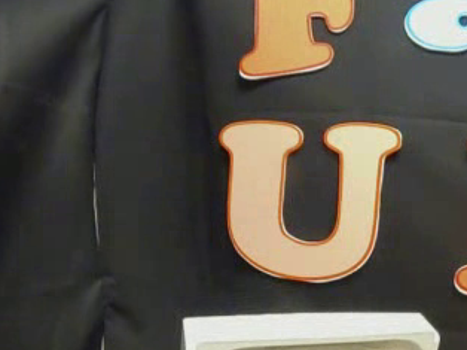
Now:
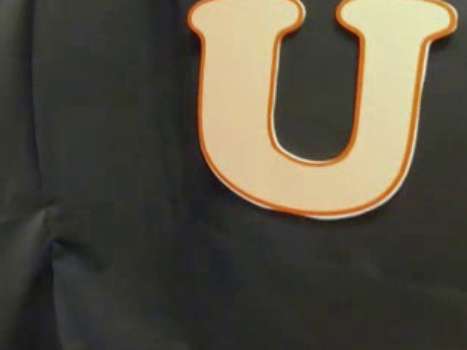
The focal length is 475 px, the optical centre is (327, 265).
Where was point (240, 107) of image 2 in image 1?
[257, 206]
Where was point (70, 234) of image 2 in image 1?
[120, 300]
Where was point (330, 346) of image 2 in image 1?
out of view
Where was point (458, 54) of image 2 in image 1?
[404, 162]
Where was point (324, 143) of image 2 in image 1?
[316, 229]
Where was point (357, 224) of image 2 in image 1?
[339, 283]
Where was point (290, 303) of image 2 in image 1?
hidden
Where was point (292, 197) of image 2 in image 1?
[295, 268]
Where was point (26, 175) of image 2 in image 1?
[86, 247]
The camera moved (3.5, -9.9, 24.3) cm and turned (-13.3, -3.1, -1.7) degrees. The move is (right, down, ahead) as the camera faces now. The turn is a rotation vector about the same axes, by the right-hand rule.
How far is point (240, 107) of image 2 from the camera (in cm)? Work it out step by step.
Match in image 1: (257, 206)
Lens distortion: too large to triangulate
Depth by eye ~ 56.4 cm
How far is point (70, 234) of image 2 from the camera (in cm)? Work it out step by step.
Match in image 1: (120, 300)
Lens distortion: too large to triangulate
Depth by eye ~ 69.8 cm
